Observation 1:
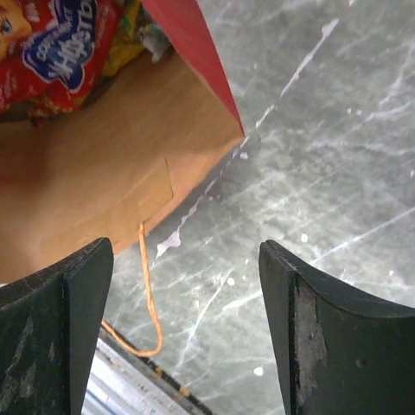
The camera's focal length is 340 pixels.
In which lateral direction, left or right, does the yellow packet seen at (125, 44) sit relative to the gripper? left
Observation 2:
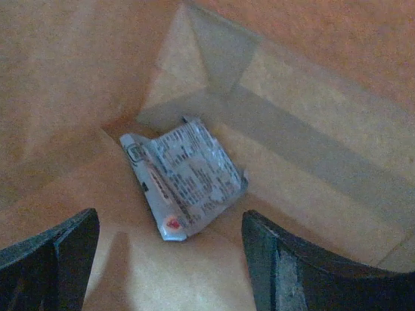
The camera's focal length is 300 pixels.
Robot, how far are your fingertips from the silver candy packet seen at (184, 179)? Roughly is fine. 8 cm
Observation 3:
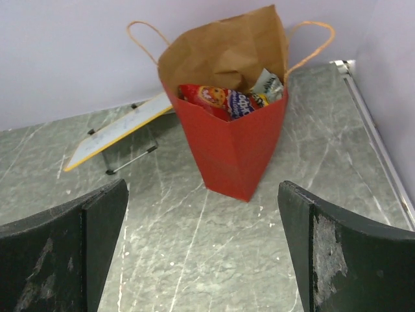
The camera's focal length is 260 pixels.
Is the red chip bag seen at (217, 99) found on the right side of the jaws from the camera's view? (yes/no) yes
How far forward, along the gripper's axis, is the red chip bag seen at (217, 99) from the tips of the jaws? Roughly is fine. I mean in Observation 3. 36 cm
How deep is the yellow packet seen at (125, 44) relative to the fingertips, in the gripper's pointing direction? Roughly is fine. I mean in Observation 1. 28 cm
